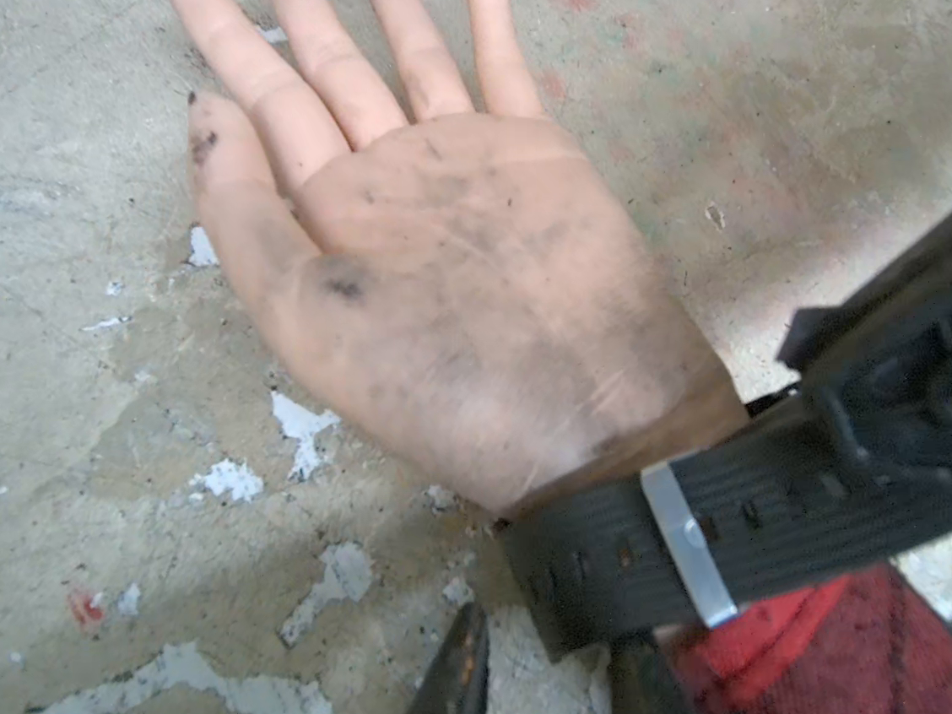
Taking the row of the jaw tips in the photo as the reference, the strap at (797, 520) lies above it.
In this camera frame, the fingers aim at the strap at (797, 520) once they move up.
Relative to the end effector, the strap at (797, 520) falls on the right.
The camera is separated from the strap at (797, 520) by 8.3 centimetres.
